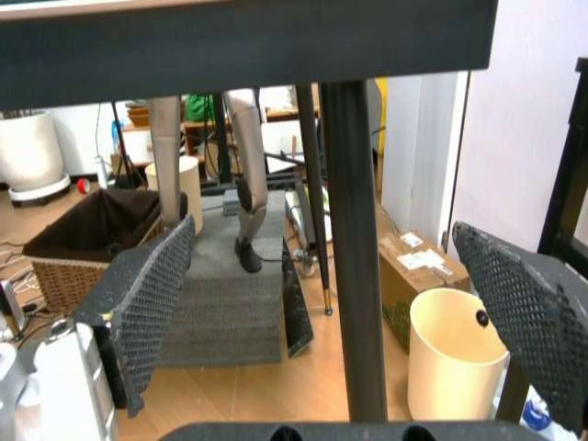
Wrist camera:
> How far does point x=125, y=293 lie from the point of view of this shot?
7.8 cm
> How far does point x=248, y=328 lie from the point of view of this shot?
95.9 cm
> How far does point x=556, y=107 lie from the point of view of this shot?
64.5 cm
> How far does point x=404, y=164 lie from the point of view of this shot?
146.2 cm
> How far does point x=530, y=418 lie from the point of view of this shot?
71.0 cm
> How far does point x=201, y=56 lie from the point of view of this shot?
18.9 cm
